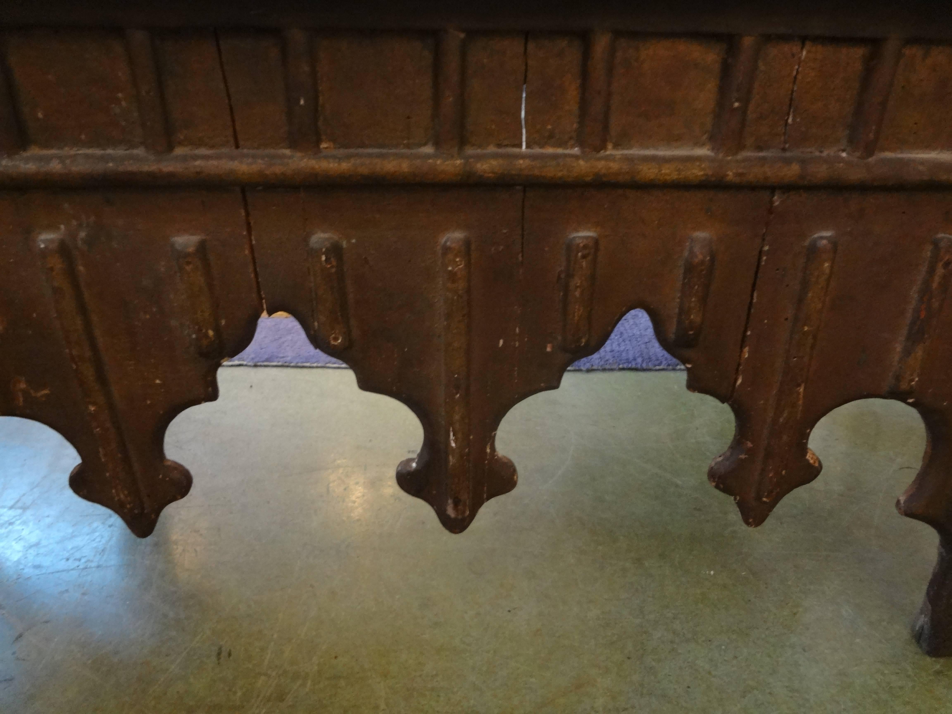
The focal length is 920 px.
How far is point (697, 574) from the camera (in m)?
1.06
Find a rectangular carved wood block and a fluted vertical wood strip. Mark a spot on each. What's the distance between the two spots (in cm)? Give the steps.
Rectangular carved wood block: at (375, 91), depth ≈ 68.7 cm
Fluted vertical wood strip: at (457, 370), depth ≈ 78.2 cm
Gap in the image plane ≈ 22.0 cm
Depth gap = 78.2 - 68.7 = 9.5 cm
Total distance = √(gap in the image plane² + depth gap²) = √(22.0² + 9.5²) = 24.0 cm
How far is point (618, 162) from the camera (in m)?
0.70
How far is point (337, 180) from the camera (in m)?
0.70
